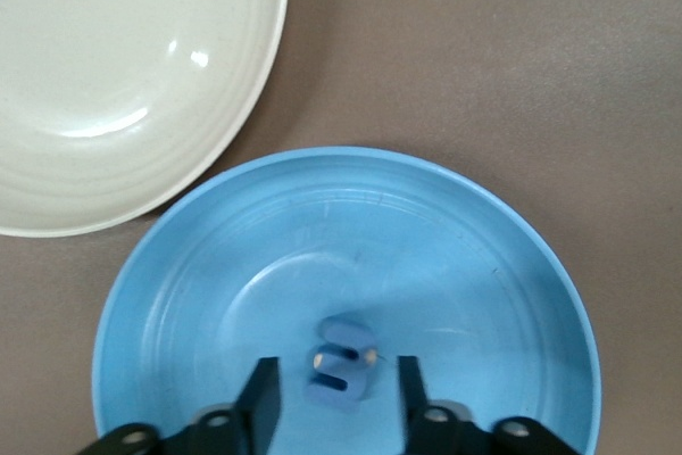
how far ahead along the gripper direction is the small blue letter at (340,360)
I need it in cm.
Roughly 1.9cm ahead of the tips.
